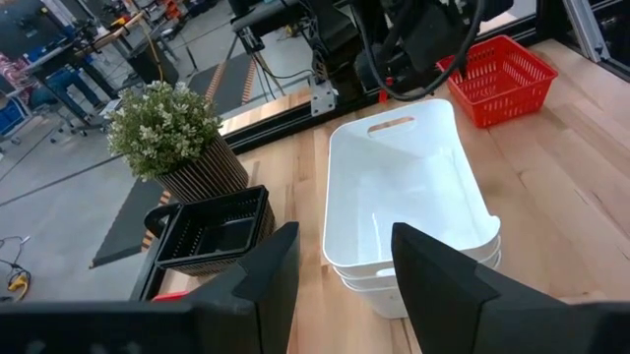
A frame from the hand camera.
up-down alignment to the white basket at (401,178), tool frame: down 9 cm
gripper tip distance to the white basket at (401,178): 33 cm
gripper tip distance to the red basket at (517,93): 42 cm
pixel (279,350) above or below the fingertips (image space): below
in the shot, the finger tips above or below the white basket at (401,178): below
